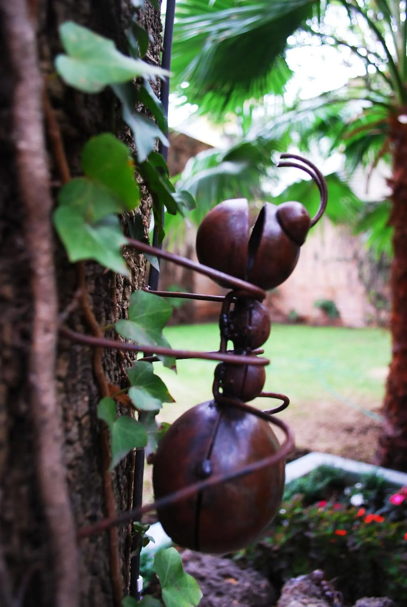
<question>how far apart the ivy leaf located at 96,61 and the metal ant sculpture located at 226,427
Measure in centimetres.</question>
<answer>Approx. 29.3 cm.</answer>
<question>How far into the scene is the ivy leaf located at 96,61, counting from the camera? Measure in centimetres.</question>
<answer>Approx. 44.6 cm.</answer>
<question>Which one is more in the foreground, the surface at 3,166 or the metal ant sculpture?</question>
<answer>The surface at 3,166.</answer>
